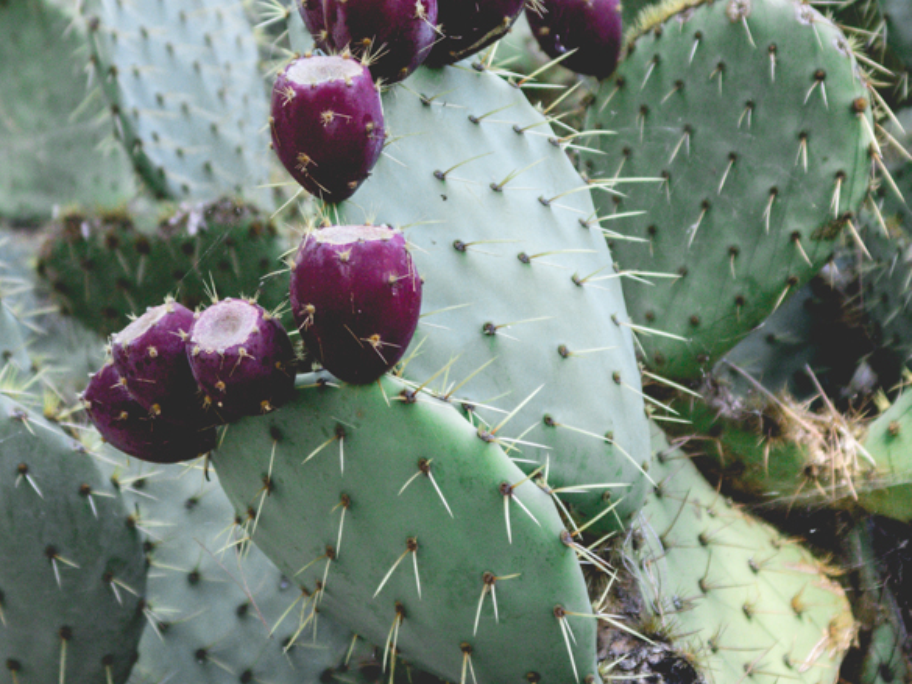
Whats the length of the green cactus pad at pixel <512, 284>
Roughly 226 mm.
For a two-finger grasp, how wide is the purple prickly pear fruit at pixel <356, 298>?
Roughly 51 mm.
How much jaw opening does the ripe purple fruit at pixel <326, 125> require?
Roughly 46 mm.
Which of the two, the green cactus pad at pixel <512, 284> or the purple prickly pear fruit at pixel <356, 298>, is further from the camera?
The green cactus pad.
